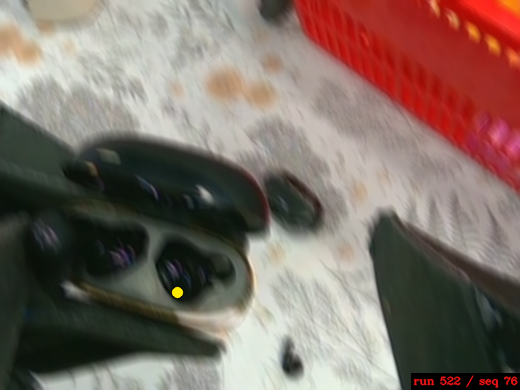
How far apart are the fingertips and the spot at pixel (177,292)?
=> That's about 1.6 centimetres.
